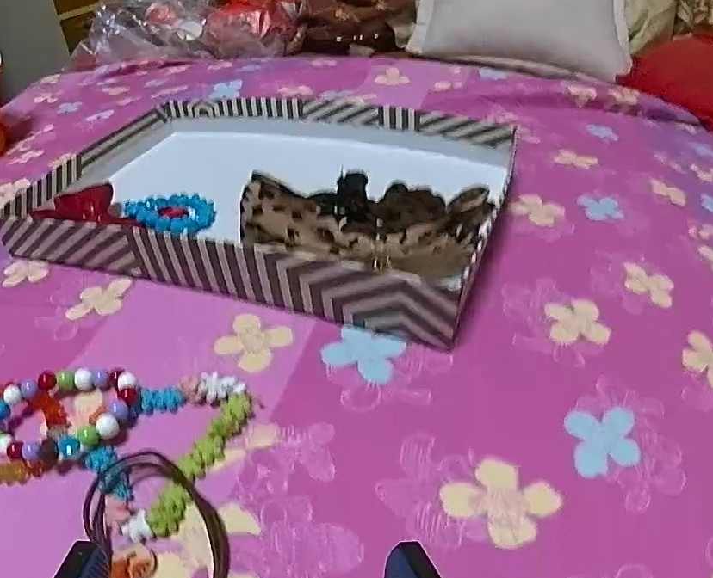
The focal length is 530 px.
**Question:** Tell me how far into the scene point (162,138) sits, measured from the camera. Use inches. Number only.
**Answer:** 19.0

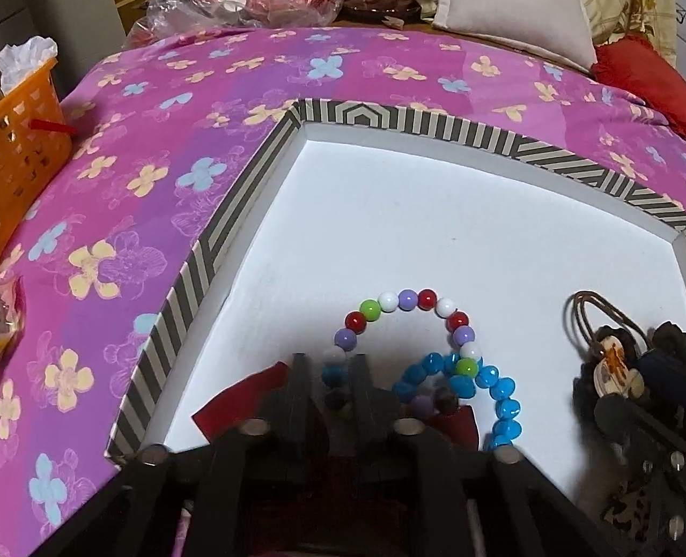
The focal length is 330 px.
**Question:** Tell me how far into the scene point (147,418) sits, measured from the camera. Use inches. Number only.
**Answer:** 4.2

